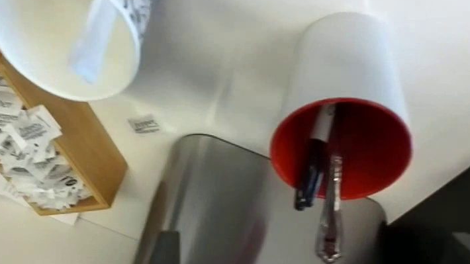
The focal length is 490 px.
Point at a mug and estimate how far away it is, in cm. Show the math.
Pixel: (344, 76)
Edges: (287, 90), (407, 120)
Size in the image = √((407 − 287)² + (120 − 90)²) = 124 px
True size ≈ 7.6 cm
Depth = focal length × true size / size in the image = 490 × 7.6 / 124 = 30.0 cm
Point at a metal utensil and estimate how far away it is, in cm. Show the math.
Pixel: (329, 233)
Edges: (327, 263), (335, 154)
Size in the image = √((335 − 327)² + (263 − 154)²) = 109 px
True size ≈ 7.8 cm
Depth = focal length × true size / size in the image = 490 × 7.8 / 109 = 35.1 cm
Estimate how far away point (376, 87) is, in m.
0.29
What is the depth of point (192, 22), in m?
0.38
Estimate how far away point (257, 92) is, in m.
0.42
